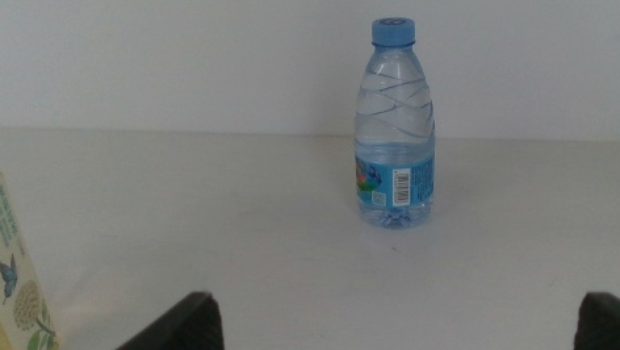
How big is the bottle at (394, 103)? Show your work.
Physical size: about 16.8 cm
Endpoints: (394, 17), (394, 228)
Size in pixels = 228 - 17 = 211 px
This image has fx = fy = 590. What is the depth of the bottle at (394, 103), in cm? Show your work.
Depth = focal length * physical size / size in pixels = 590 * 16.8 / 211 = 47.0 cm
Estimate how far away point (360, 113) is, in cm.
46.8
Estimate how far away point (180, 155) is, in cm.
62.0
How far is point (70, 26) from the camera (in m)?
0.639
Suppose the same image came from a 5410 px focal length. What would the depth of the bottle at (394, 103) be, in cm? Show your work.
Depth = focal length * physical size / size in pixels = 5410 * 16.8 / 211 = 430.7 cm
